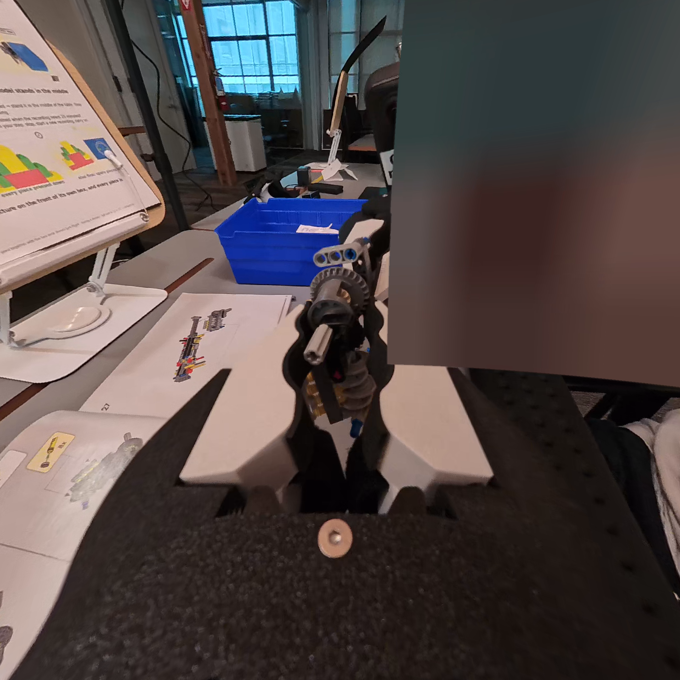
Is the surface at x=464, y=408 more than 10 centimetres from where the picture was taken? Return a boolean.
false

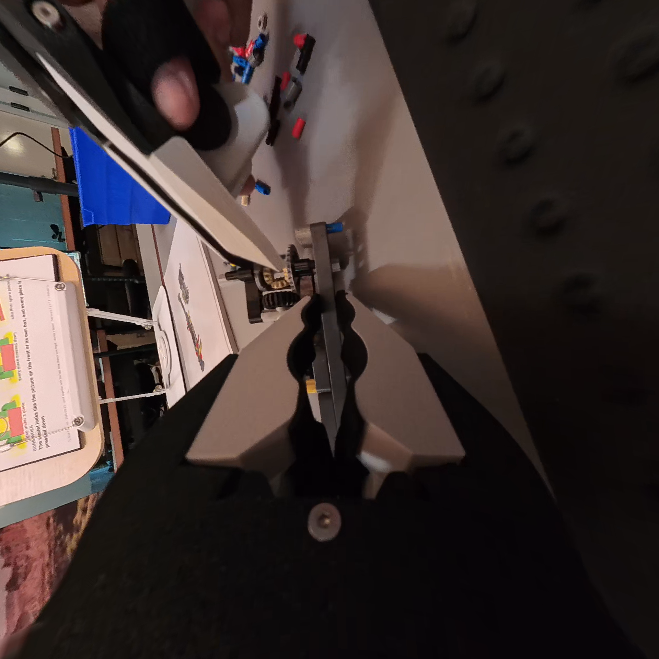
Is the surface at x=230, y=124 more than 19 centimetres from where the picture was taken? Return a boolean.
false

